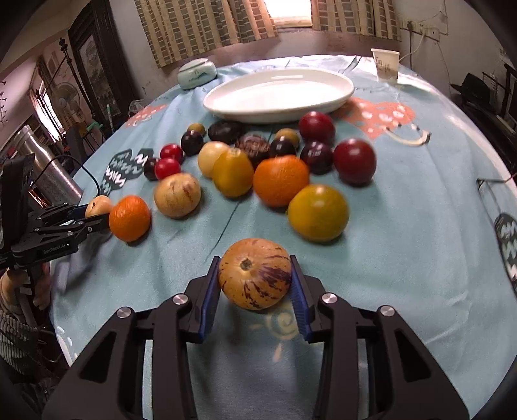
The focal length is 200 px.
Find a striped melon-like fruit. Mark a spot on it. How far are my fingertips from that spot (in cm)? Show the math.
Where the fingertips would meet: at (257, 266), depth ≈ 12.9 cm
Striped melon-like fruit: at (254, 267), depth ≈ 9.7 cm
Forward = object depth - fingertip depth = 9.7 - 12.9 = -3.2 cm
Right of the fingertips ≈ -0.2 cm
Down from the fingertips ≈ -0.8 cm
Straight-line distance = √(forward² + right² + down²) = √((-3.2)² + (-0.2)² + (-0.8)²) = 3.3 cm
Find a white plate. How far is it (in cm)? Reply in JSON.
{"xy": [268, 97], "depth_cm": 31.6}
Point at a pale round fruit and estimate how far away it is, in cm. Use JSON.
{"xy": [178, 193], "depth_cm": 16.1}
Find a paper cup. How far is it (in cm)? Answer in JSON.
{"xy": [385, 63], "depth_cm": 27.9}
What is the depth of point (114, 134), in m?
0.452
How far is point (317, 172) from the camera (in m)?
0.178
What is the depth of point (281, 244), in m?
0.142
